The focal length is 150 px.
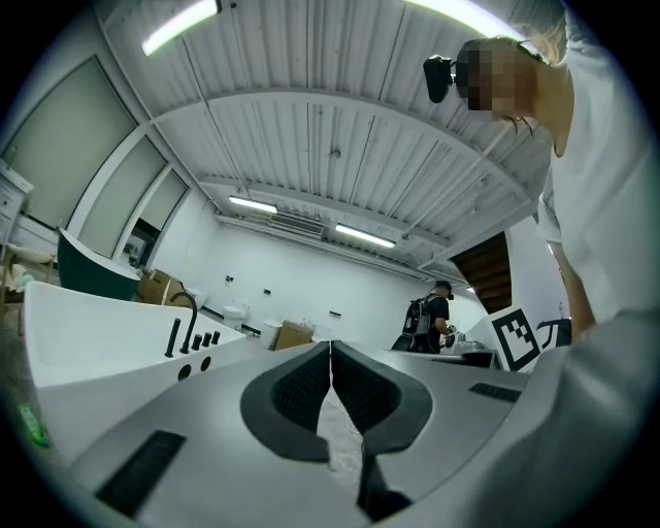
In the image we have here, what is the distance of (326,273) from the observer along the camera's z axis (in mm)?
3952

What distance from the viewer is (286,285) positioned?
12.478 feet

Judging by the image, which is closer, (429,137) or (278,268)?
(429,137)

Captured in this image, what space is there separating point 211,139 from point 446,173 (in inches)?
138.69

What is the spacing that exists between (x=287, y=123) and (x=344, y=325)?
3.99m

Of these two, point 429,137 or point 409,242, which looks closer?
point 429,137

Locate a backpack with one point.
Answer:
(425, 321)

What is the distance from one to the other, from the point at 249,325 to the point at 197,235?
2702 millimetres

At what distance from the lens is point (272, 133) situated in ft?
5.43

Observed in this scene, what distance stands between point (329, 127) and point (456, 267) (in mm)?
3750

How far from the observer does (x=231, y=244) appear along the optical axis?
395.8 cm

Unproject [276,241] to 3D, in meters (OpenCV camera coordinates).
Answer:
(-1.412, -0.605, 4.079)

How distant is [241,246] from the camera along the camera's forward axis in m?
3.97

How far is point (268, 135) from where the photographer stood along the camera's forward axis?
1694 millimetres

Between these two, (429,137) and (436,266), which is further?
(436,266)

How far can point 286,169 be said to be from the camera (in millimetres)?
2264

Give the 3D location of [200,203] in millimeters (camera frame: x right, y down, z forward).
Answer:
(-3250, -1535, 3136)

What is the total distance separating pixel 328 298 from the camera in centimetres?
378.8
